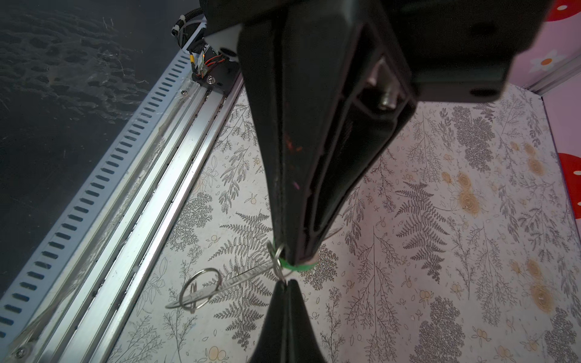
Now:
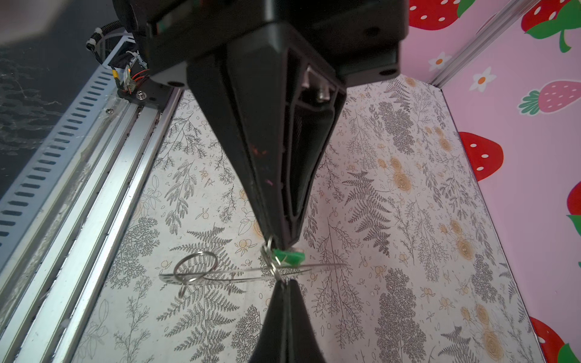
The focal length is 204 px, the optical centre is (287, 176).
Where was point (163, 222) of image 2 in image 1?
[217, 200]
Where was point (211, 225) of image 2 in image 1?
[257, 210]
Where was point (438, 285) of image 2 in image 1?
[496, 330]
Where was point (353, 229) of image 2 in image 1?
[401, 244]
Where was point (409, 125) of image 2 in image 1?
[489, 137]
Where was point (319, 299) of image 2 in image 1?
[353, 308]
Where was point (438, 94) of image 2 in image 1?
[537, 102]
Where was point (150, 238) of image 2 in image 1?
[204, 213]
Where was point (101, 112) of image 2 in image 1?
[177, 92]
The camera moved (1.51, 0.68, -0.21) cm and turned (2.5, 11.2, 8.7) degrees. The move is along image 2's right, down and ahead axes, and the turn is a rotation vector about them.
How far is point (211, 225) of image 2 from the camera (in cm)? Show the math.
Match in image 1: (257, 210)
Lens distortion: small
Without the rotation = (257, 210) rotated by (-2.5, -11.2, -8.7) degrees = (221, 229)
Shift in x = 221 - 211 = 10 px
Pixels from centre = 221 - 287 = -66 px
Depth = (focal length * move right - pixels from centre * move ahead) / shift = (204 * 1.51 - (-66) * (-0.21)) / 10 = (308.04 - 13.86) / 10 = 294.18 / 10 = 29.4 cm
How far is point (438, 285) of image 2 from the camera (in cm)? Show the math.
Match in image 1: (496, 330)
Lens distortion: small, but non-square pixels can throw off triangulation
Estimated depth: about 36.1 cm
